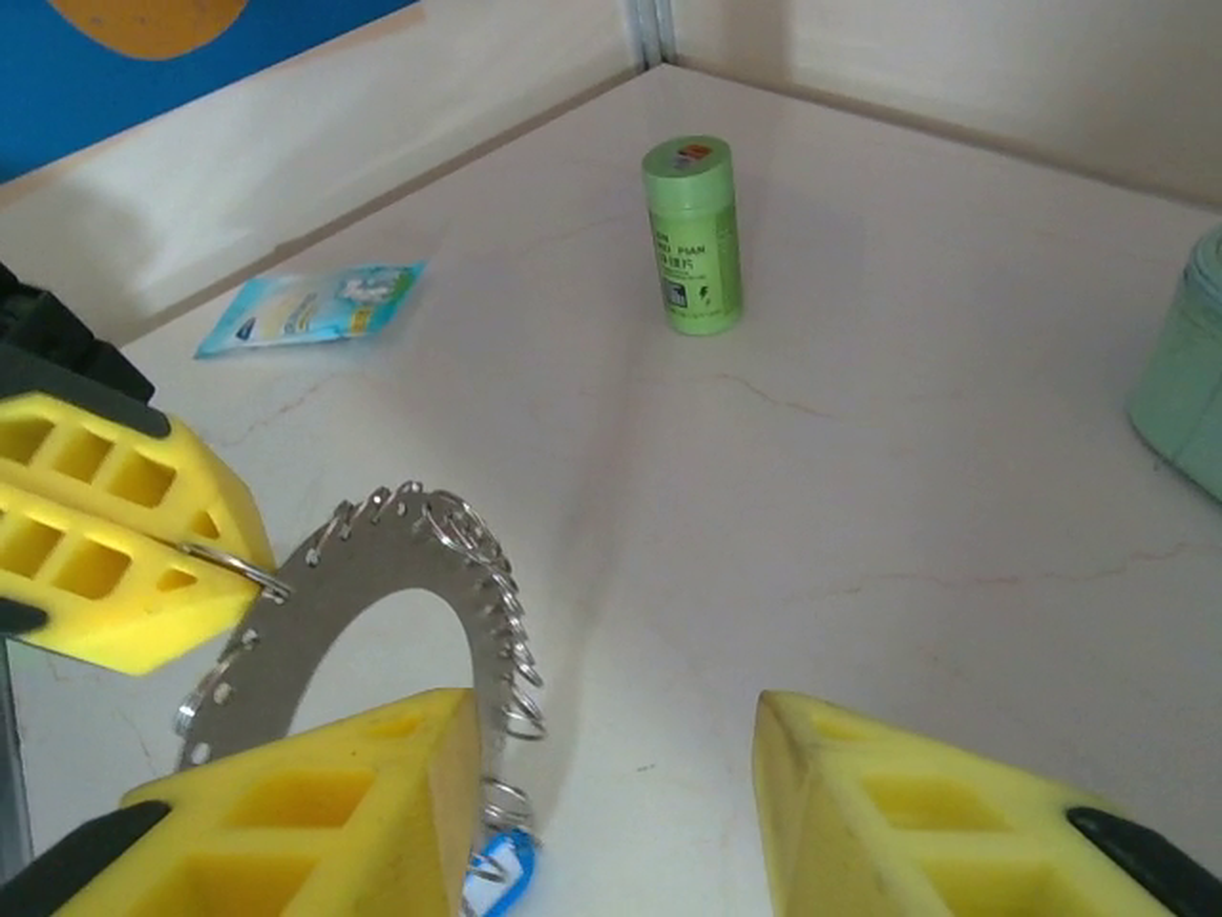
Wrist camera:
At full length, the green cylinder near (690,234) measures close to 116 millimeters.
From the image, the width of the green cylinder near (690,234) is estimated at 49 millimeters.
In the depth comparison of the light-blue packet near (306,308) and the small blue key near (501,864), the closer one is the small blue key.
